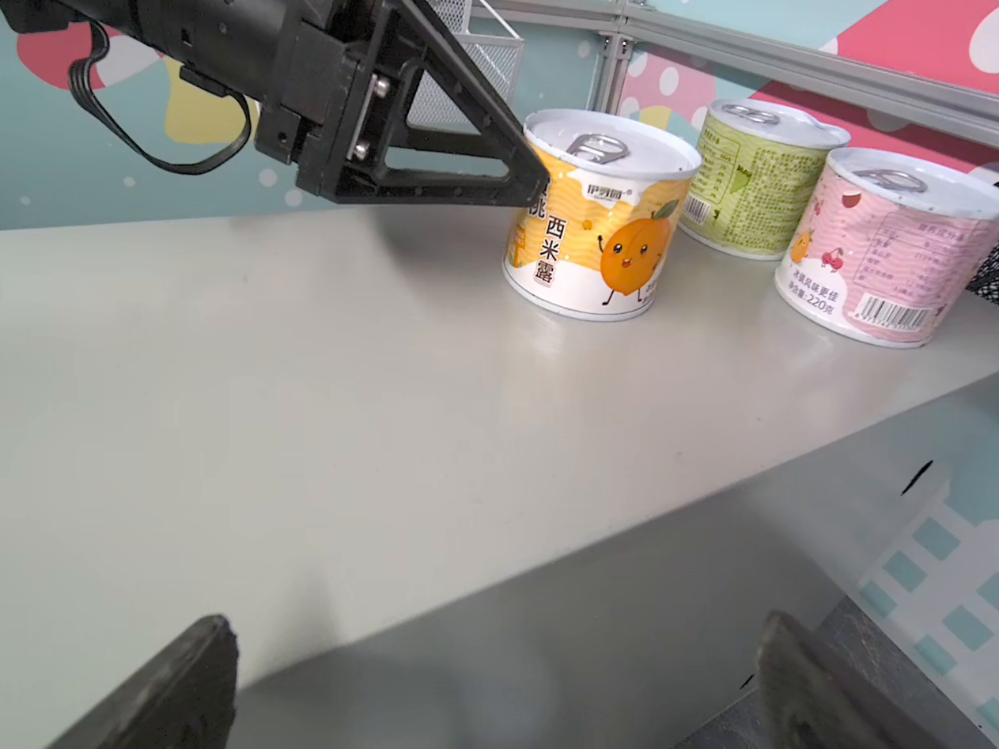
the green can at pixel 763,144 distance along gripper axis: 22.3 cm.
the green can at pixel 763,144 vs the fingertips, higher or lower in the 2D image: Higher.
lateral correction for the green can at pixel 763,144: Right.
